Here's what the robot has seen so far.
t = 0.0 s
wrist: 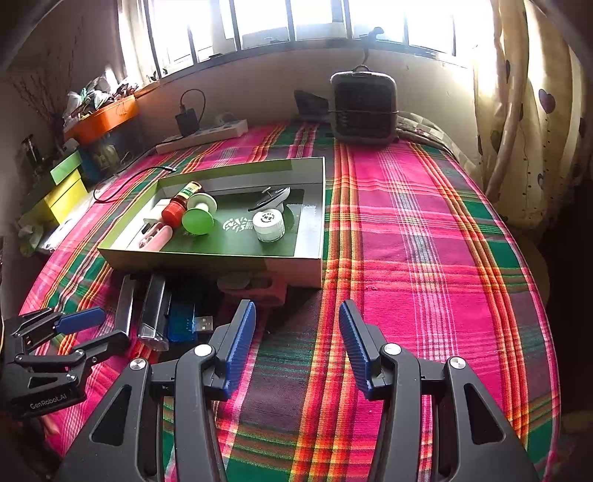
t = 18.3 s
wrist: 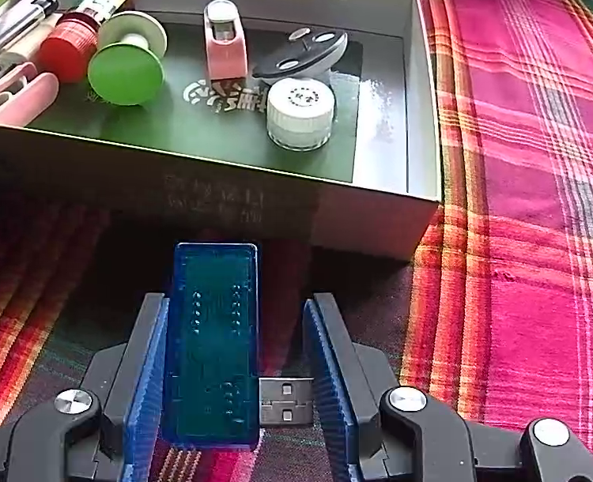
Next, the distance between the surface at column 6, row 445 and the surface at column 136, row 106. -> Roughly 17.1 cm in a straight line.
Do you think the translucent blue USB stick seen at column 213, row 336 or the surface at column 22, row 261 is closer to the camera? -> The translucent blue USB stick seen at column 213, row 336 is the nearer one.
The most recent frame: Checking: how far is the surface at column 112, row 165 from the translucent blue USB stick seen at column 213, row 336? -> Straight line: 7.4 cm.
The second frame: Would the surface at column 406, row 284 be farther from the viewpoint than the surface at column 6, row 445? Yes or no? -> Yes.
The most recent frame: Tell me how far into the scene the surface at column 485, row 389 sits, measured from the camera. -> About 14.8 cm.
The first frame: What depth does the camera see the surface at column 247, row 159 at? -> About 36.0 cm from the camera.
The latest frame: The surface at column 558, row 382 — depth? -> Around 15.0 cm.
